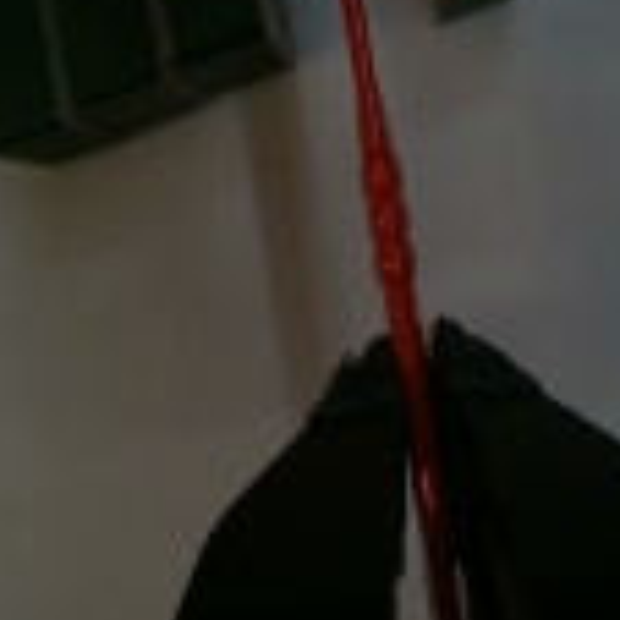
> Roughly how far is the surface at (30,386) from the surface at (266,518) in the actual scene? Roughly is fine.
6 inches.
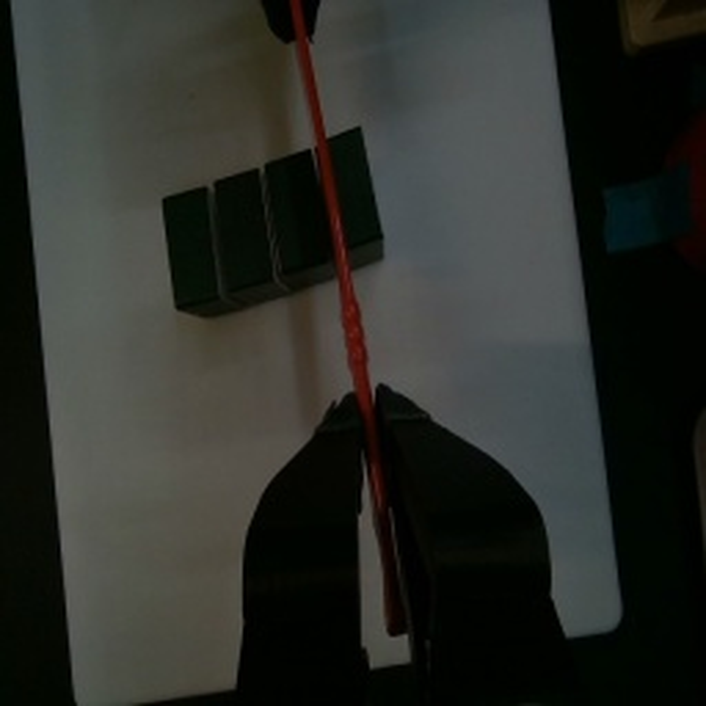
> Roughly how far is the surface at (244,506) from the surface at (210,450) in the actual scene? Roughly is fine.
1 inch.
